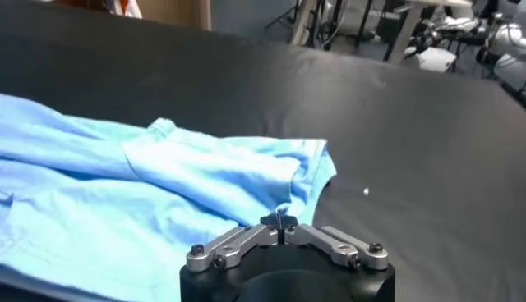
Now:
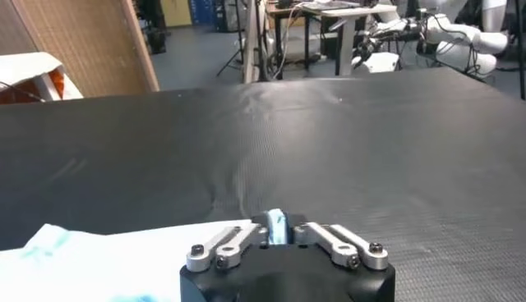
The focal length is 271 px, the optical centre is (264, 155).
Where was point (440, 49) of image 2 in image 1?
[500, 62]
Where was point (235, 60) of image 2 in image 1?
[287, 17]
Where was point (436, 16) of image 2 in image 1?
[509, 26]
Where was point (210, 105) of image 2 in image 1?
[268, 59]
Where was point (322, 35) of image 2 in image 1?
[383, 14]
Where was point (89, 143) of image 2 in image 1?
[165, 65]
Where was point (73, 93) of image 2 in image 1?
[135, 11]
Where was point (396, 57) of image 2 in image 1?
[453, 57]
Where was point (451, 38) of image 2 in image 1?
[516, 53]
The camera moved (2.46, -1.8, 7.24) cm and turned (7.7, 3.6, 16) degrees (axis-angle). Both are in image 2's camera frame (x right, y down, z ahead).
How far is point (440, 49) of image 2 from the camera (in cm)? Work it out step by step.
Match in image 1: (500, 62)
Lens distortion: small
With the camera's turn undone = (500, 62) rotated by (-7.7, -3.6, -16) degrees = (435, 51)
Shift in x = 435 - 440 = -5 px, too small to triangulate
Estimated depth ≈ 146.3 cm
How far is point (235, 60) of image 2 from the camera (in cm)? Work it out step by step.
Match in image 1: (287, 17)
Lens distortion: small
With the camera's turn undone = (287, 17) rotated by (-7.7, -3.6, -16) degrees = (237, 61)
Shift in x = 237 - 235 = 2 px, too small to triangulate
Estimated depth ≈ 374.5 cm
